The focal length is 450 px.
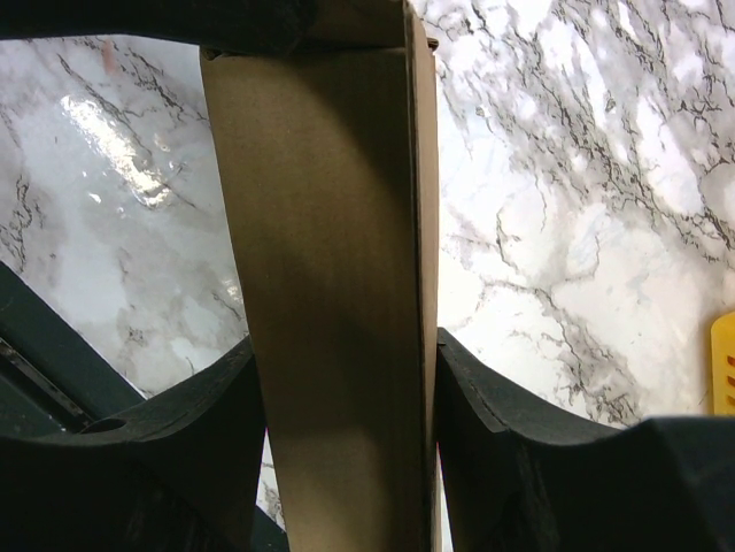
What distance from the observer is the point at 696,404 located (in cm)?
29.2

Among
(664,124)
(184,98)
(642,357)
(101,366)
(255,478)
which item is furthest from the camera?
(642,357)

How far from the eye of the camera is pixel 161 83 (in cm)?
18.6

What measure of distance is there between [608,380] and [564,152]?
0.141 meters

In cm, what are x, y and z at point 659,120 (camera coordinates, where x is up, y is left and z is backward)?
(8.2, -15.1, -23.3)

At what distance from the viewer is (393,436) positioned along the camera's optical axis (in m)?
0.126

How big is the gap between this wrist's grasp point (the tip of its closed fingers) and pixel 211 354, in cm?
10.4

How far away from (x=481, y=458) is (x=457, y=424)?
21 mm

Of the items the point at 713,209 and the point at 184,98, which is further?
the point at 713,209

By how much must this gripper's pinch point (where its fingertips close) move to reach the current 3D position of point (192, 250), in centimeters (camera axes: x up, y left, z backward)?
(3.3, 7.6, -5.8)

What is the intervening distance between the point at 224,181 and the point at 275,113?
2.0cm

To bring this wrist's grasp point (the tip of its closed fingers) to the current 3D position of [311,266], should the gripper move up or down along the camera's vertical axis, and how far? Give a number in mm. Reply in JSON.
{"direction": "up", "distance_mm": 23}

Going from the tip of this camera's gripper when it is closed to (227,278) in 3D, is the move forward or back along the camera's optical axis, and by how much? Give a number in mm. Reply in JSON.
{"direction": "forward", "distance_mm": 64}

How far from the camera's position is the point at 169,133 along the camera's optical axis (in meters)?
0.192

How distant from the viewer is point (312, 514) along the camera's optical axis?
0.137m

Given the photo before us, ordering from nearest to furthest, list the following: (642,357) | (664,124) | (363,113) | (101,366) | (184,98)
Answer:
(363,113) < (184,98) < (101,366) < (664,124) < (642,357)

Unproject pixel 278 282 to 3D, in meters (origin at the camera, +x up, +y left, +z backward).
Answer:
(-0.001, 0.023, -0.113)

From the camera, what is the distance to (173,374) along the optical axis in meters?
0.221

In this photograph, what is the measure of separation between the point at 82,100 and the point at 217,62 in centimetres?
12.6

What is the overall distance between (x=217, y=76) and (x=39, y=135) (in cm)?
13.6

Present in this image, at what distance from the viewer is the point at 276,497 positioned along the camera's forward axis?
25.2 centimetres

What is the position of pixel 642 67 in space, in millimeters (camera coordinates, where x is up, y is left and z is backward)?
(106, -136, -223)

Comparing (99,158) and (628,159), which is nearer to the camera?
(99,158)

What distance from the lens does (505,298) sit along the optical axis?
0.800 feet

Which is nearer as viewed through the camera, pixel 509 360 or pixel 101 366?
pixel 101 366

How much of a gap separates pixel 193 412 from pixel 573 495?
6.4 cm

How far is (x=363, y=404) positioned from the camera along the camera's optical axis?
0.404ft
